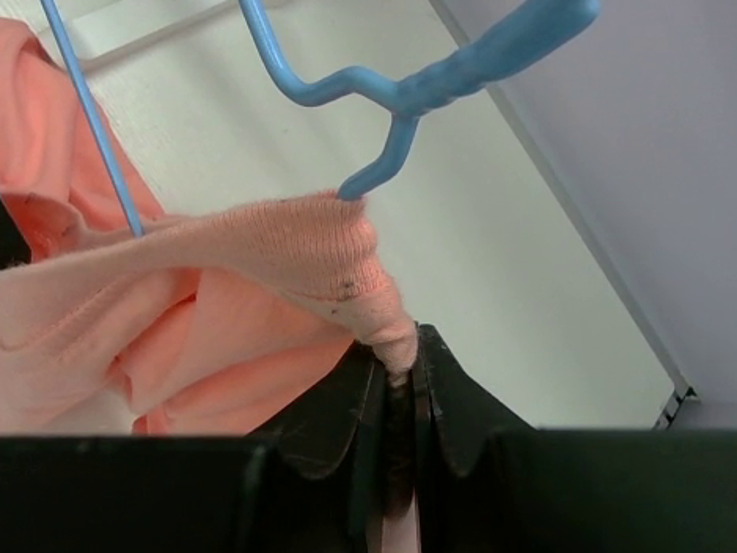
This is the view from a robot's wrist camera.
Please report the distance between the lens and the point at (533, 244). Report lengths in millimetres. Answer in a sentence.
Answer: Its depth is about 621 millimeters.
How far from the camera would you say the point at (330, 431) is in millimetres? Answer in a sentence.
Answer: I'd say 84 millimeters.
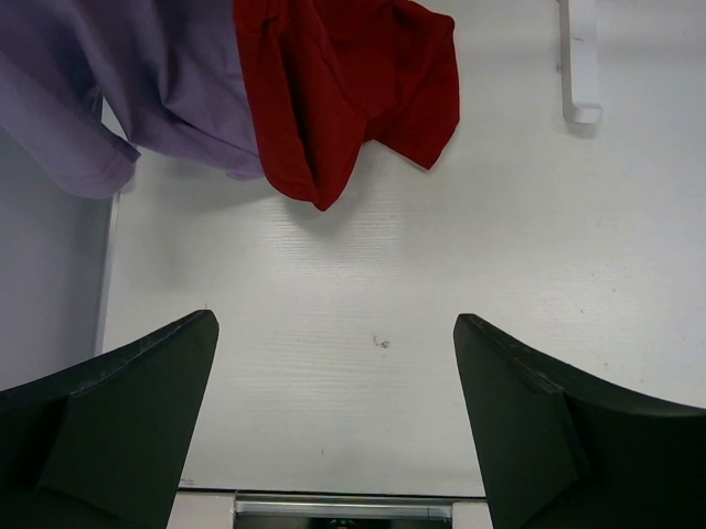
Please report the distance between the lens and the point at (254, 216). Report lengths in millimetres. Answer in a sentence.
Answer: Its depth is about 453 millimeters.
How far from the camera would you say the point at (484, 256) is in millimetres? Answer in a sentence.
Answer: I'd say 434 millimeters.
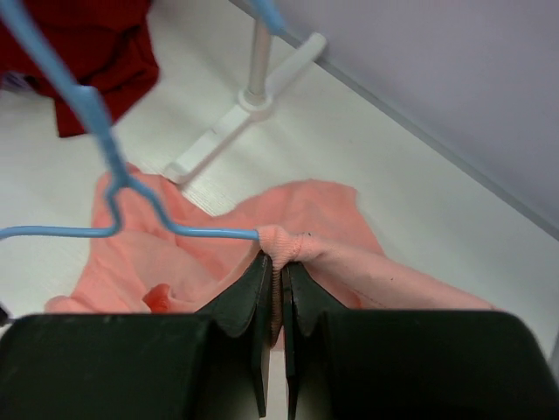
Please report the distance between the lens and the point at (300, 201). Report lengths in millimetres. Answer in a sentence.
Answer: Its depth is about 519 millimeters.
How far from the camera would you say the point at (327, 211) is in millimetres? Answer in a sentence.
Answer: I'd say 524 millimeters.
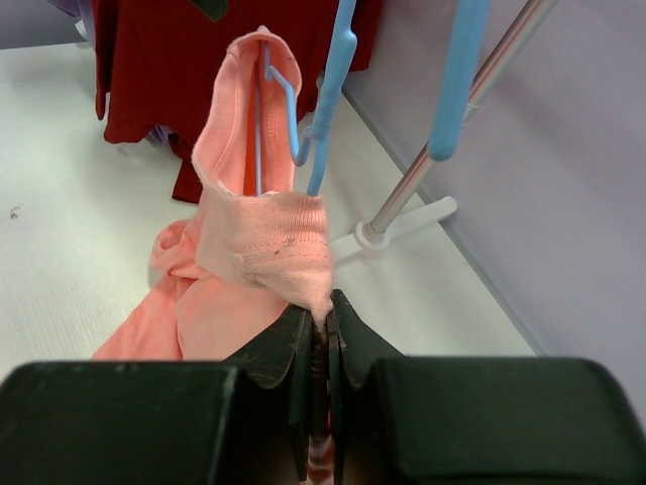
Please report the distance between the lens and the point at (426, 133). Report lengths in millimetres. Answer in a sentence.
Answer: Its depth is about 687 millimeters.
How far from the camera would you say the point at (42, 367) is in millimetres? Answer in a sentence.
Answer: I'd say 34 millimeters.
